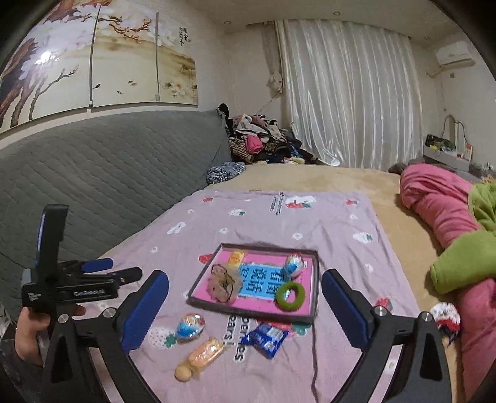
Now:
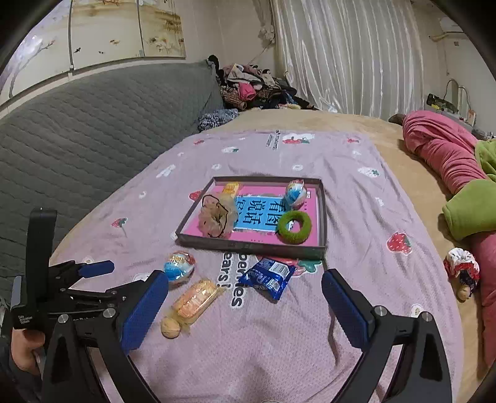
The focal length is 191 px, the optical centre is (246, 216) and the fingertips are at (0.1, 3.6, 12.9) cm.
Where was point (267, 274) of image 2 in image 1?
[265, 337]
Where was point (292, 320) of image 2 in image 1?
[283, 373]
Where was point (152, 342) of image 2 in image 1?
[167, 383]
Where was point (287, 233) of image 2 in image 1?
[283, 303]
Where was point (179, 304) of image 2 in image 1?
[192, 356]
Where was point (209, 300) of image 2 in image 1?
[216, 355]
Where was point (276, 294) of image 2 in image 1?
[271, 353]
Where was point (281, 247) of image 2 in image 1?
[278, 315]
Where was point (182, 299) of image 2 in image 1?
[195, 353]
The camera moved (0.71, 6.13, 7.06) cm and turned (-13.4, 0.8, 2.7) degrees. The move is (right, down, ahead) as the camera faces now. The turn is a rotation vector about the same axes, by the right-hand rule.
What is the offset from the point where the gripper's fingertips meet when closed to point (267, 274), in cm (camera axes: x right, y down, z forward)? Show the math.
In image 1: (265, 337)
Lens distortion: too large to triangulate
Depth by eye ≈ 28.6 cm
Right of the camera ≈ 3.3 cm
Down from the camera ≈ 8.9 cm
Offset = (right, down, depth) - fingertips = (3.3, 8.9, 28.6) - (0.1, 3.6, 12.9) = (3.2, 5.3, 15.7) cm
Between the fingers? no
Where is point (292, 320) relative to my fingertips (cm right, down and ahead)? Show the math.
In image 1: (283, 373)
Lens distortion: too large to triangulate
Depth by eye ≈ 23.6 cm
Right of the camera ≈ 6.6 cm
Down from the camera ≈ 14.7 cm
Offset = (right, down, depth) - fingertips = (6.6, 14.7, 23.6) - (0.1, 3.6, 12.9) = (6.5, 11.1, 10.7) cm
Between the fingers? no
